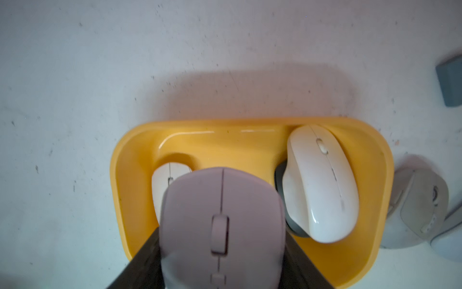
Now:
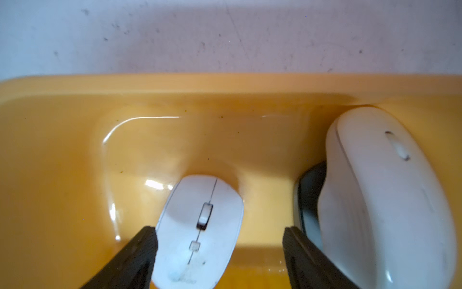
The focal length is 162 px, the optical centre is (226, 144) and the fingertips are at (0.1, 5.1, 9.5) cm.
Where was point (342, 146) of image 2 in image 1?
[292, 147]
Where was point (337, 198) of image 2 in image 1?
[292, 176]
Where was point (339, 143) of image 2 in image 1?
[291, 145]
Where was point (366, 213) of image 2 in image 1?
[301, 182]
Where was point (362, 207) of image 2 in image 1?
[300, 179]
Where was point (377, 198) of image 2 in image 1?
[307, 174]
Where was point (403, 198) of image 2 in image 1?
[321, 174]
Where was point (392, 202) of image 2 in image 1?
[315, 175]
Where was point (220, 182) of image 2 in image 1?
[228, 167]
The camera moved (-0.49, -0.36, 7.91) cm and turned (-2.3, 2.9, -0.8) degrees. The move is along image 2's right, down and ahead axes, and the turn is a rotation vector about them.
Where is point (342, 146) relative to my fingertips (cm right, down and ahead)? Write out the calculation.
Same point in image 1: (292, 147)
Lens distortion: small
With the camera's turn undone = (292, 147) rotated by (2.3, -2.9, 0.8) degrees = (283, 141)
Shift in x = 283 - 342 = -59 px
Pixels from centre = 283 - 226 = 57 px
Depth = (focal length · move right - pixels from centre · move ahead) / shift = (162 · (-0.49) - 57 · 7.91) / (-59) = (-79.38 - 450.87) / (-59) = -530.25 / (-59) = 9.0 cm
Right of the camera = (x - centre x) · depth / focal length = (342 - 226) · 9.0 / 162 = 6.4 cm
Down from the camera = (y - centre y) · depth / focal length = (146 - 144) · 9.0 / 162 = 0.1 cm
Offset = (right, down, depth) - fingertips = (6.4, 0.1, 9.0) - (0.1, 5.1, 9.5) = (6.3, -5.0, -0.5) cm
Between the fingers? no
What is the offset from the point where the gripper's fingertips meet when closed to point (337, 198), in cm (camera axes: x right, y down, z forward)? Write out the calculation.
Same point in image 1: (292, 176)
Lens distortion: small
With the camera's turn undone = (292, 176) rotated by (2.3, -2.9, 0.8) degrees = (282, 170)
Shift in x = 282 - 337 = -55 px
Pixels from centre = 282 - 226 = 56 px
Depth = (focal length · move right - pixels from centre · move ahead) / shift = (162 · (-0.49) - 56 · 7.91) / (-55) = (-79.38 - 442.96) / (-55) = -522.34 / (-55) = 9.5 cm
Right of the camera ≈ 6.6 cm
Down from the camera ≈ 2.9 cm
Offset = (right, down, depth) - fingertips = (6.6, 2.9, 9.5) - (0.1, 5.1, 9.5) = (6.5, -2.2, 0.0) cm
Between the fingers? no
